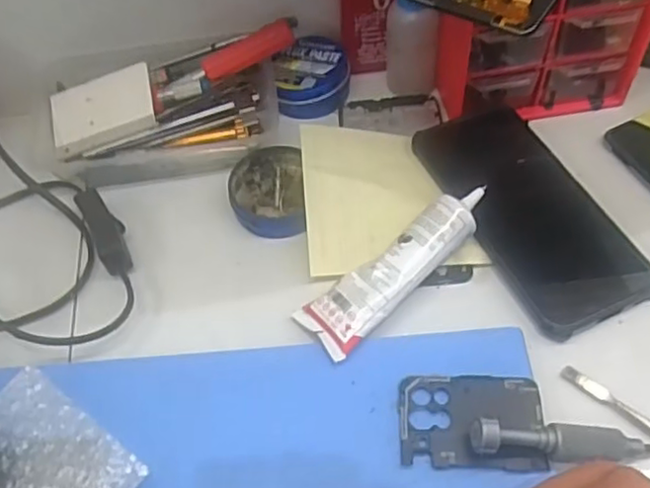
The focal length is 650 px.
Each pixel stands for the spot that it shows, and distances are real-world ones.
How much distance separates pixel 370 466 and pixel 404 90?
27.5cm

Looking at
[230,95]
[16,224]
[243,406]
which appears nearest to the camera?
[243,406]

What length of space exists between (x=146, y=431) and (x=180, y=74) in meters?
0.270

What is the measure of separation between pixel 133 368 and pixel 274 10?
282 mm

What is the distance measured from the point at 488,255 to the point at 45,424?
0.849 ft

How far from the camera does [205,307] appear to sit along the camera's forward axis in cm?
39.1

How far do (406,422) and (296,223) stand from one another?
14.4cm

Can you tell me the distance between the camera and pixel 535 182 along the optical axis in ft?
1.298

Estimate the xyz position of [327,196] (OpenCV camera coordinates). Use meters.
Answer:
(0.002, -0.030, 0.405)

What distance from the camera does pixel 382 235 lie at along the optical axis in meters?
0.399

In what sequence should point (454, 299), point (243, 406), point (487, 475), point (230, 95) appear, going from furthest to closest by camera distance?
point (230, 95), point (454, 299), point (243, 406), point (487, 475)

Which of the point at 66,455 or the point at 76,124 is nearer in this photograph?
the point at 66,455

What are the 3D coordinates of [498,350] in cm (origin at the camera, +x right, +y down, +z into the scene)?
(9.4, 5.7, 35.1)

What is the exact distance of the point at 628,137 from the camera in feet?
1.418

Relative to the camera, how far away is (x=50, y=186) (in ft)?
1.421

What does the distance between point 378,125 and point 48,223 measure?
0.234 m

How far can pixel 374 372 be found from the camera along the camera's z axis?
1.138ft

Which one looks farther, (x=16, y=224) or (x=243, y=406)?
(x=16, y=224)

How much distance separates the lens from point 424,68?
466 millimetres

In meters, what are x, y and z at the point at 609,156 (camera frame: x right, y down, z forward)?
(0.187, -0.058, 0.428)

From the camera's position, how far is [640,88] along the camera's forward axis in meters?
0.463

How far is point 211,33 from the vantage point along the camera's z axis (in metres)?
0.489

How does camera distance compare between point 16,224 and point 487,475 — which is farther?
point 16,224
